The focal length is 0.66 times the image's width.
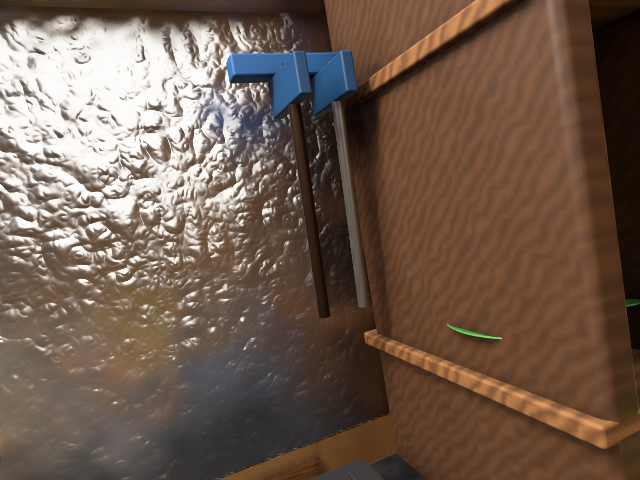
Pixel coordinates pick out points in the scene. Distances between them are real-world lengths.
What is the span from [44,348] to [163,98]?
37.6 cm

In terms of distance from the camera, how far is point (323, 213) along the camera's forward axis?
0.71 m

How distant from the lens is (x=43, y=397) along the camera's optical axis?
1.843 feet

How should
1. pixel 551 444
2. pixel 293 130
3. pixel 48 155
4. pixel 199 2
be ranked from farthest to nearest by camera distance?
pixel 199 2, pixel 48 155, pixel 293 130, pixel 551 444

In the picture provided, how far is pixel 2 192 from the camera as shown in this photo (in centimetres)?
54.6

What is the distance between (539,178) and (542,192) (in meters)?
0.01

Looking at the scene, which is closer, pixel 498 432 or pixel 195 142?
pixel 498 432

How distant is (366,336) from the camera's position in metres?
0.67

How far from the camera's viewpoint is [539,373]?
0.38 m

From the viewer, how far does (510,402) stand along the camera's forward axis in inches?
15.99

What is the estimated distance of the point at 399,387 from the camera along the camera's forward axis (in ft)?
2.03

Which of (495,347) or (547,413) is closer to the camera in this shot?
(547,413)

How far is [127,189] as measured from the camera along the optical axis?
1.975ft

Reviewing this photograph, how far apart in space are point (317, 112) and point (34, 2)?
0.39 metres

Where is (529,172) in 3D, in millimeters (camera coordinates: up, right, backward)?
(56, 173, -355)

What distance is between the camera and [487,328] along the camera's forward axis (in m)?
0.43

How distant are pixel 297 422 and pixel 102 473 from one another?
0.928 feet

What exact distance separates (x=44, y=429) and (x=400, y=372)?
479 mm

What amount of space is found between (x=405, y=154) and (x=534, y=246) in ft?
0.64

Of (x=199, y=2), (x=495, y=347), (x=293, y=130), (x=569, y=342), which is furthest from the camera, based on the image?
(x=199, y=2)

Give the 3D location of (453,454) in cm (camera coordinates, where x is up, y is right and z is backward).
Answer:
(-26.1, 16.2, -52.4)

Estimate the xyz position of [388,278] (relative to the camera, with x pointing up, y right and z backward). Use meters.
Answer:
(-0.053, 0.094, -0.593)

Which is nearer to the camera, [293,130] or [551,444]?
[551,444]
